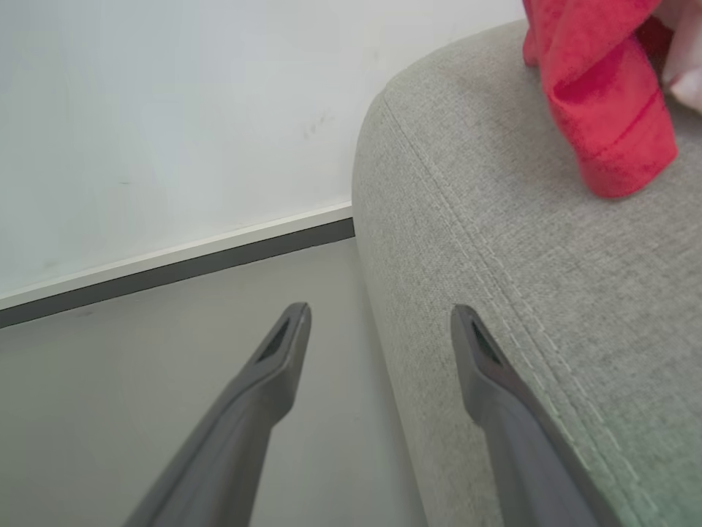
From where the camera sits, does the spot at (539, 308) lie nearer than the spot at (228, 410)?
No.

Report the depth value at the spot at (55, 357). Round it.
23 inches.

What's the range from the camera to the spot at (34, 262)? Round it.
24 inches.

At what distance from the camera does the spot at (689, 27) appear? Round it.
4 inches.

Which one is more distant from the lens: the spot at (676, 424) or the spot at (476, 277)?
The spot at (476, 277).

